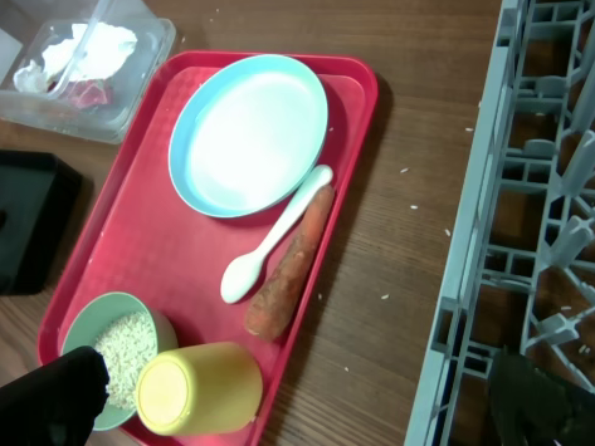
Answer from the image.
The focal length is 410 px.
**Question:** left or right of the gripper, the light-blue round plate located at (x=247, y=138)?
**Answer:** Looks like left.

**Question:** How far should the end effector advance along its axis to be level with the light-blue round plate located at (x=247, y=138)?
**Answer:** About 361 mm along the axis.

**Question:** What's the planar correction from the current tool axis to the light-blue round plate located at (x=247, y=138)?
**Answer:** Go 54 mm left and 32 mm down.

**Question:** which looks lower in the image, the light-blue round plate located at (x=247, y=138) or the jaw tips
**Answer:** The jaw tips are lower in the image.

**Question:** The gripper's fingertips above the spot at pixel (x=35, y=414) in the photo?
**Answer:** Yes.

